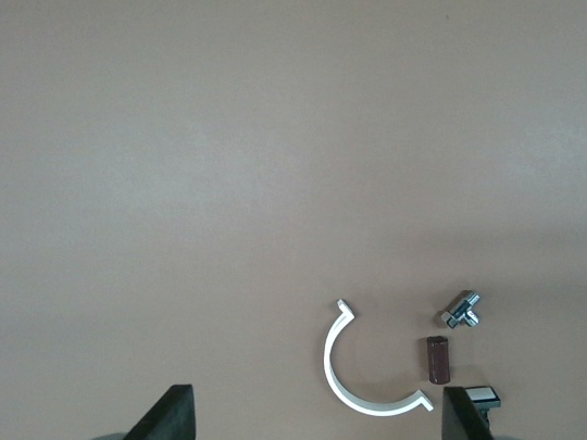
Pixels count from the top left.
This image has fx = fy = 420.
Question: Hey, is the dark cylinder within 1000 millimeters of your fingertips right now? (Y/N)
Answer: Y

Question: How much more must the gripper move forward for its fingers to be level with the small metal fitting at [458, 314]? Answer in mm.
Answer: 406

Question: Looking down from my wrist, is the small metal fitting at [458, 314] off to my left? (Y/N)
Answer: N

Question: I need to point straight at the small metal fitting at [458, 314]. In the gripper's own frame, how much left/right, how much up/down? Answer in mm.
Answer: 164 right / 60 down

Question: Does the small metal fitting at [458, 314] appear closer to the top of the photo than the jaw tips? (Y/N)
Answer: Y

